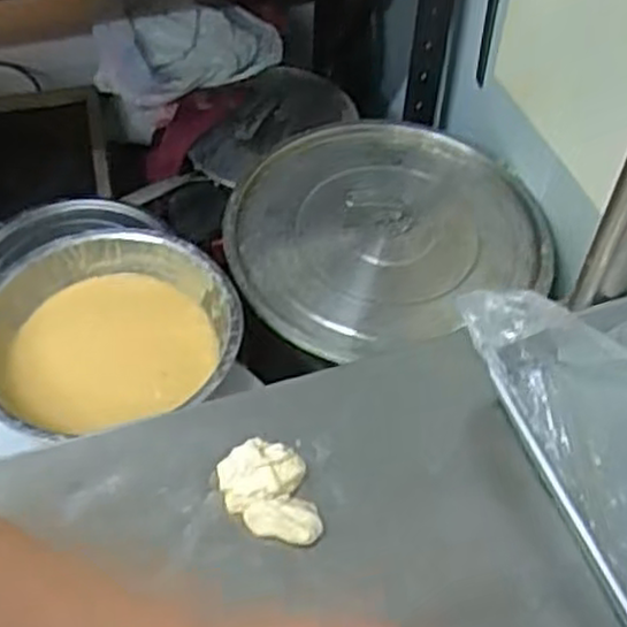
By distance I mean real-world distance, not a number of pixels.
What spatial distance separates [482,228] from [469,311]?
718 mm

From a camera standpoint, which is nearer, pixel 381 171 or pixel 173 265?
pixel 173 265

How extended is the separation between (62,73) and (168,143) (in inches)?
17.90

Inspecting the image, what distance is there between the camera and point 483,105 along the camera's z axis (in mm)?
1350

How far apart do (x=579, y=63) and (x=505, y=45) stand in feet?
0.36

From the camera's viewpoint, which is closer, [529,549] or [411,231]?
[529,549]

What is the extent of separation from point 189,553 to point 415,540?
14.5 centimetres

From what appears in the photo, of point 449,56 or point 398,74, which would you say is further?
point 398,74

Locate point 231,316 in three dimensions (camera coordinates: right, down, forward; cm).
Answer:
(-10.3, 0.4, 106.0)

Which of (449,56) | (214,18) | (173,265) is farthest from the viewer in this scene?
(214,18)

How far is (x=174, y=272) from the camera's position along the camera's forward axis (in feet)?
3.78

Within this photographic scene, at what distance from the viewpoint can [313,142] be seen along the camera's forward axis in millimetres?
1334

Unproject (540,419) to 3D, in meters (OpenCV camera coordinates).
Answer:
(0.149, 0.070, 0.546)

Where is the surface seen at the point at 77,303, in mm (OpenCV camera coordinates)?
(-318, -14, 1144)

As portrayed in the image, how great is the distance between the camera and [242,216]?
1271mm

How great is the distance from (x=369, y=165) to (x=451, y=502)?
0.85 meters

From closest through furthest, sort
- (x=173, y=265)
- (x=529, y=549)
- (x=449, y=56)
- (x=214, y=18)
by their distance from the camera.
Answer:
(x=529, y=549) → (x=173, y=265) → (x=449, y=56) → (x=214, y=18)

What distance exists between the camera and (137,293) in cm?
115.8

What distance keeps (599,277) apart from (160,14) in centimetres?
125.1

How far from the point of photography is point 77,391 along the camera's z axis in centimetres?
109.7

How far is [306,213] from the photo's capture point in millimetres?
1252

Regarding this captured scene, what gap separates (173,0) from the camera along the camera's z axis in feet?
5.21

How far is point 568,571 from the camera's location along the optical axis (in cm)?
52.0
